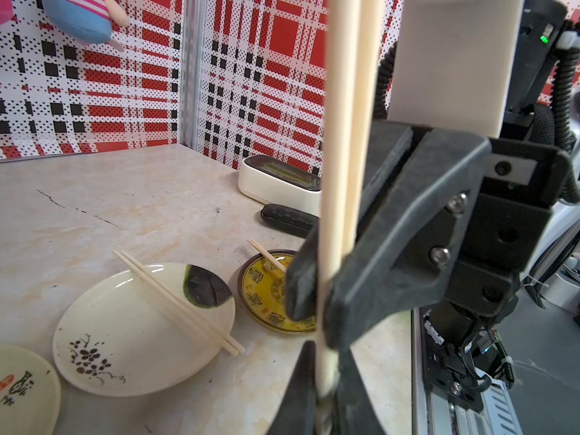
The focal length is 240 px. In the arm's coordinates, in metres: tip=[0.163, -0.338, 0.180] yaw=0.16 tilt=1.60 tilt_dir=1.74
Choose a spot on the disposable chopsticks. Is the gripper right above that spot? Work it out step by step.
Disposable chopsticks: at (343, 112)
Going straight down, the gripper lands at: (323, 353)
Offset right in the image ≈ -0.021 m (measured parallel to the ground, though from here the point appears right of the landing spot)
Offset up in the image ≈ -0.016 m (measured parallel to the ground, though from here the point appears above the landing spot)
Image right, in the arm's axes = (cos(yaw), sin(yaw)) = (cos(0.16), sin(0.16)) = (0.987, 0.159)
Image up, in the arm's axes = (-sin(yaw), cos(yaw)) = (-0.159, 0.987)
Move = offset right × image right + offset up × image up = -0.021 × (0.987, 0.159) + (-0.016) × (-0.159, 0.987) = (-0.018, -0.019) m
New position = tip + move = (0.163, -0.338) + (-0.018, -0.019) = (0.145, -0.357) m
Length of the move = √((-0.018)² + (-0.019)²) = 0.026 m
Lined up (within 0.02 m)? 0.026 ≥ 0.02, so no
